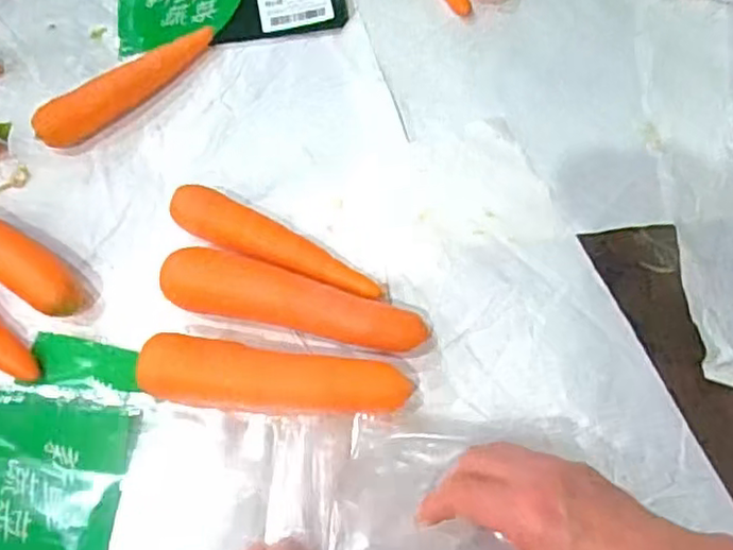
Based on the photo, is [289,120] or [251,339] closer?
[251,339]

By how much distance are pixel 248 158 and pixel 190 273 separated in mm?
125

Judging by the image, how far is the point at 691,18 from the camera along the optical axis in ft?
1.92

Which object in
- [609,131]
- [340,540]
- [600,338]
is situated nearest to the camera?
[340,540]

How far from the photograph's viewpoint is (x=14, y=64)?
578mm

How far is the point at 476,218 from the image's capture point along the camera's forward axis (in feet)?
1.68

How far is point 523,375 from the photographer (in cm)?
46.2

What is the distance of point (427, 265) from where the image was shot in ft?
1.63

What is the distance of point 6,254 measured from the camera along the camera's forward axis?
0.50 metres

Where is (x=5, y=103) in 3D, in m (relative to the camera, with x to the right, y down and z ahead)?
(-0.285, -0.136, 0.559)

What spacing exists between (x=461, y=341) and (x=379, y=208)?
4.60 inches

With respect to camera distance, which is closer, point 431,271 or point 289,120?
point 431,271

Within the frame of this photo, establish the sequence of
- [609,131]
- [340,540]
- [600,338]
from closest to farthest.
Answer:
[340,540], [600,338], [609,131]

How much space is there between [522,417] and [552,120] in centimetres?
23.7

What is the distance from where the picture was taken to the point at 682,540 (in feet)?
1.08

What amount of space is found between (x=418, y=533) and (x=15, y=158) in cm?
40.3

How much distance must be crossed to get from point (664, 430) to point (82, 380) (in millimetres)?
379

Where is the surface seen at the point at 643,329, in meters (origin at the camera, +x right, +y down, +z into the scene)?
(0.187, 0.037, 0.477)

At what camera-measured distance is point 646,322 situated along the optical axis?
479 millimetres

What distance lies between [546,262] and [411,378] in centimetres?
12.9

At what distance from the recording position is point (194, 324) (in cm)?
48.0

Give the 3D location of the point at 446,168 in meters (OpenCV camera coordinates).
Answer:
(0.060, -0.080, 0.527)
